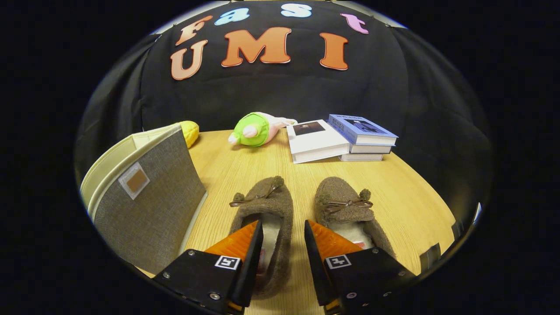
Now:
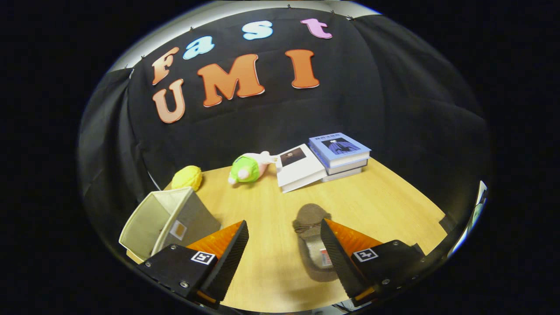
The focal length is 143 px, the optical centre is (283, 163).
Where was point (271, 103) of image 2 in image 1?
[294, 74]
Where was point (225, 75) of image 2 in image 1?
[253, 41]
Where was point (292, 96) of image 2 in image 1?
[317, 73]
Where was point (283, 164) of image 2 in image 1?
[297, 133]
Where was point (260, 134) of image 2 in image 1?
[274, 103]
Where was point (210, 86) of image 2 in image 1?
[234, 48]
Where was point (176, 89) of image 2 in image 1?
[198, 48]
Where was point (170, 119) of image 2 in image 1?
[181, 76]
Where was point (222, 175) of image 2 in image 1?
[222, 136]
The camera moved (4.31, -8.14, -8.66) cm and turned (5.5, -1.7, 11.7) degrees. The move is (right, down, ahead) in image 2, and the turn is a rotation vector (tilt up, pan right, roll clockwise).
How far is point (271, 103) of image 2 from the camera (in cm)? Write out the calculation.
Same point in image 1: (294, 74)
Lens distortion: too large to triangulate
Depth ~ 72.7 cm
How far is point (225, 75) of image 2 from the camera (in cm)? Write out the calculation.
Same point in image 1: (253, 41)
Lens distortion: too large to triangulate
Depth ~ 61.3 cm
